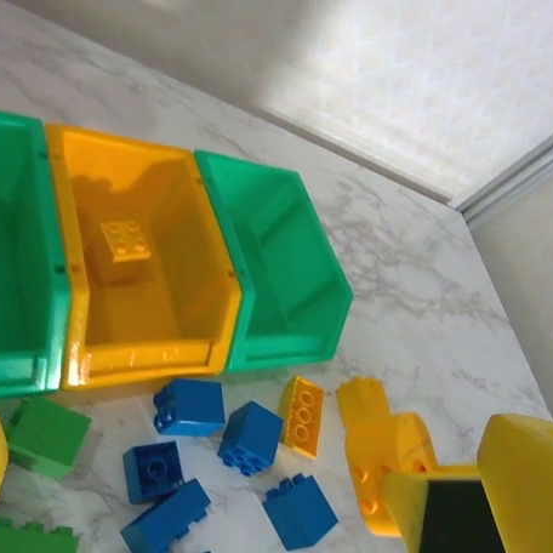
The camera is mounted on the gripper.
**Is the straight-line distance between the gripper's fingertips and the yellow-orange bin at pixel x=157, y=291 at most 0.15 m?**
No.

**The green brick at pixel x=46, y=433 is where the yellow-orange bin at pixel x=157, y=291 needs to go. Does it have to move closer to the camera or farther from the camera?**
Closer.

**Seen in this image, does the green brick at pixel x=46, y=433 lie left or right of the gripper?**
Left.

